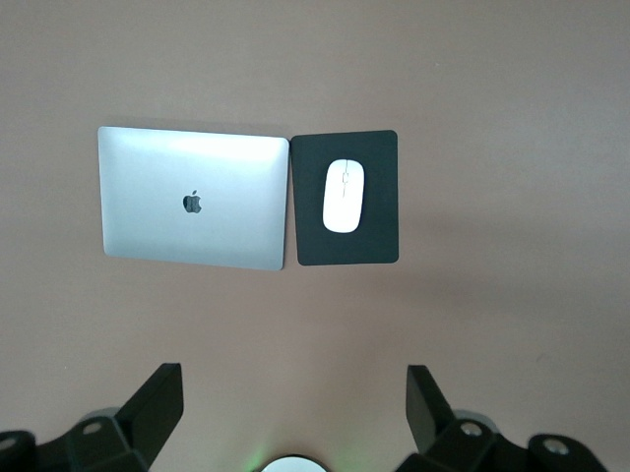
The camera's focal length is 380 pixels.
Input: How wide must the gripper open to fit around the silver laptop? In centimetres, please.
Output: Best guess: 20.8 cm.
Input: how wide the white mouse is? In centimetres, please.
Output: Maybe 5.6 cm.
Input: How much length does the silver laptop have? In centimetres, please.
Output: Roughly 30.2 cm at its longest.
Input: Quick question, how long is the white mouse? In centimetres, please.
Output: Around 11.4 cm, longest side.
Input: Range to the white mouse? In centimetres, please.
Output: Roughly 58.0 cm from the viewpoint.
